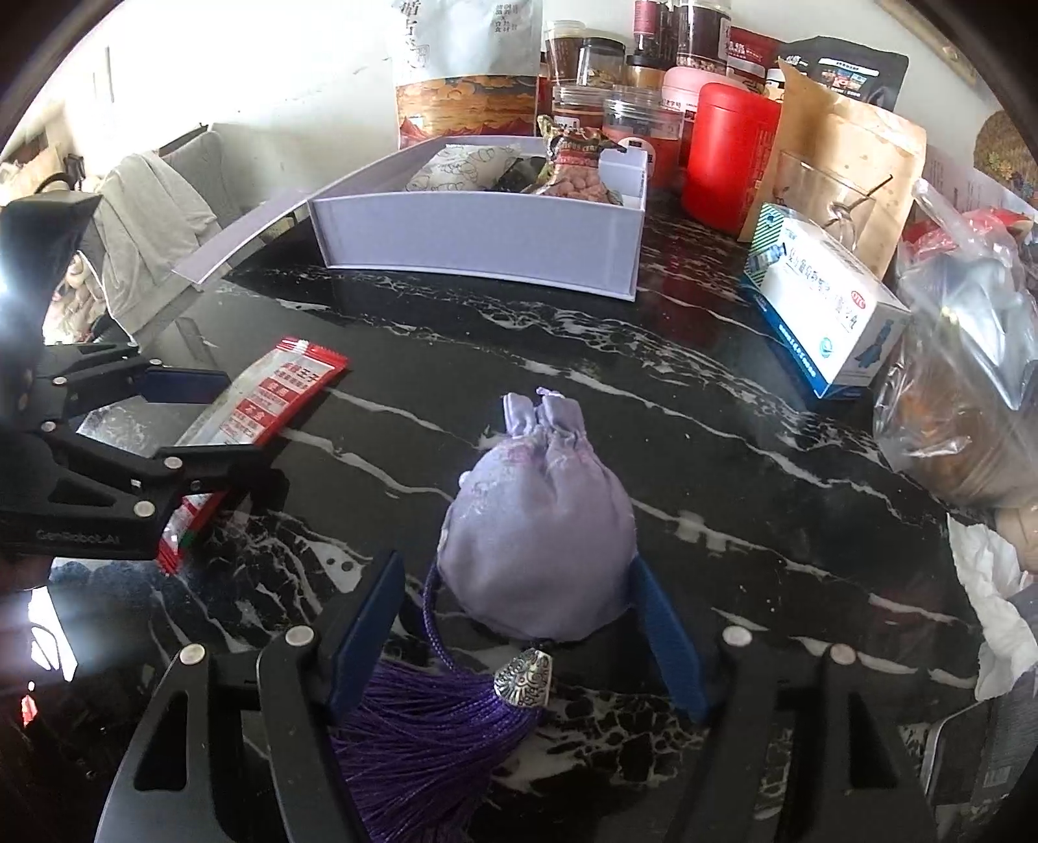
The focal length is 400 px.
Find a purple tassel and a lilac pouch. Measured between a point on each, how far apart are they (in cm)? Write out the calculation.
Purple tassel: pixel (423, 742), depth ≈ 9.0 cm
Lilac pouch: pixel (535, 551), depth ≈ 10.2 cm
Offset in the image plane ≈ 6.6 cm
Depth offset = 10.2 - 9.0 = 1.2 cm
Total distance = √(offset in the image plane² + depth offset²) = √(6.6² + 1.2²) = 6.7 cm
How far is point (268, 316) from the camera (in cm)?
23.0
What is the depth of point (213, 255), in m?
0.33
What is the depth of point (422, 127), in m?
0.35
